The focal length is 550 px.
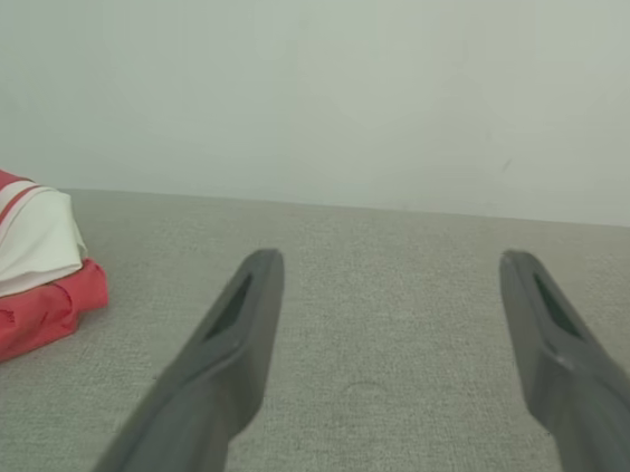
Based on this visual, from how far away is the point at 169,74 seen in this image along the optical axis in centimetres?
62.4

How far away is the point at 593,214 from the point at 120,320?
613mm

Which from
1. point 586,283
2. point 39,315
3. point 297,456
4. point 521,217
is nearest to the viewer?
point 297,456

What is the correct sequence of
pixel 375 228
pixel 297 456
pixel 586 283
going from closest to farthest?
pixel 297 456 → pixel 586 283 → pixel 375 228

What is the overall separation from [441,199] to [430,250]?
0.283m

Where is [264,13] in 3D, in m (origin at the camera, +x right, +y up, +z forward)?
(-0.054, 0.241, 0.597)

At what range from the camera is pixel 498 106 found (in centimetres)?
63.4

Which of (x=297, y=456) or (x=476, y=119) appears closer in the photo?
(x=297, y=456)

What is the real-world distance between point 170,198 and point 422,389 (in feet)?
1.001

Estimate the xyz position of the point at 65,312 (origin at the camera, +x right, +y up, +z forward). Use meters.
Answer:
(-0.133, -0.041, 0.303)

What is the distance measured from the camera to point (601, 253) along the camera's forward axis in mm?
439

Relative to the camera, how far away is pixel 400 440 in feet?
0.820

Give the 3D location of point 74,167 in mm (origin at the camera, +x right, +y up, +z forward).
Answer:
(-282, 81, 669)

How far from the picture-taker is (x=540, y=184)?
26.53 inches

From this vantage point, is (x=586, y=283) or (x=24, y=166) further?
(x=24, y=166)

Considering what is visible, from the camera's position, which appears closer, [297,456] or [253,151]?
[297,456]

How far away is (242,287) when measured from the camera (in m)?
0.099

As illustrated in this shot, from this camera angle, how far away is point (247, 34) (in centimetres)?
60.6

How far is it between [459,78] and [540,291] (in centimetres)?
57.9

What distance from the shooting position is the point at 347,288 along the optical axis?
1.174 ft

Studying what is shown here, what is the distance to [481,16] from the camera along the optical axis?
1.947ft

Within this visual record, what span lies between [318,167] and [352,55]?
0.450 feet

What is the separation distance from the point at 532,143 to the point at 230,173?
0.373m
